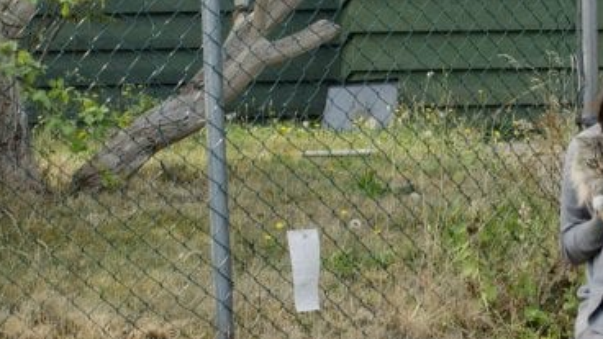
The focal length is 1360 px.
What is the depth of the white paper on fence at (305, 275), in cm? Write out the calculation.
Edges: (303, 228), (307, 313)
True span: about 26.5 cm
Span in the image = sqrt((307 - 303)^2 + (313 - 228)^2) = 85 px
Distance = focal length * true span / span in the image = 1360 * 26.5 / 85 = 424.0 cm
